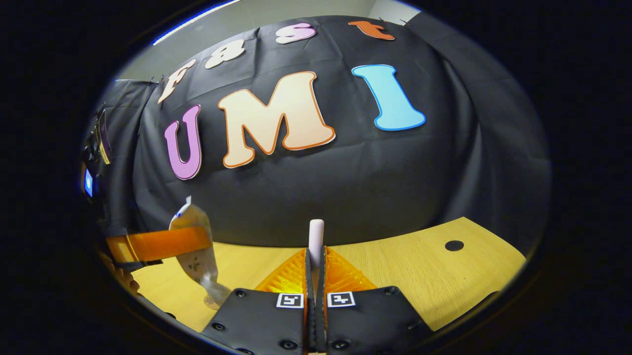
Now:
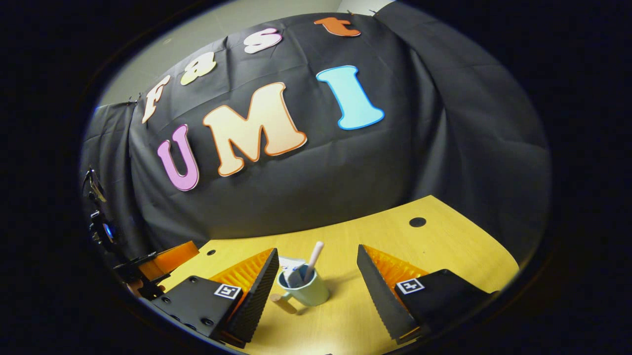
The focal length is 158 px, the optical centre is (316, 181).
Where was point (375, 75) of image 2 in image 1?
[414, 78]
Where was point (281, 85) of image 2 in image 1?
[312, 74]
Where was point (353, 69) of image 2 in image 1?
[391, 69]
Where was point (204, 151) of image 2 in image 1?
[212, 136]
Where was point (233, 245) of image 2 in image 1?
[225, 251]
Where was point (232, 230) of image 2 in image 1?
[228, 234]
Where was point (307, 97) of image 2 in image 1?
[339, 90]
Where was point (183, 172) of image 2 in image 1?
[186, 158]
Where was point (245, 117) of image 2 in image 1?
[265, 103]
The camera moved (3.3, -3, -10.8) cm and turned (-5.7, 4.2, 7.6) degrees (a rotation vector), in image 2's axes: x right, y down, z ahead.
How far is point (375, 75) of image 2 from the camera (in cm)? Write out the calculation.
Same point in image 1: (414, 78)
Lens distortion: too large to triangulate
Depth ~ 44.0 cm
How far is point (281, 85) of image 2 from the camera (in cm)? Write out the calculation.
Same point in image 1: (312, 74)
Lens distortion: too large to triangulate
Depth ~ 48.1 cm
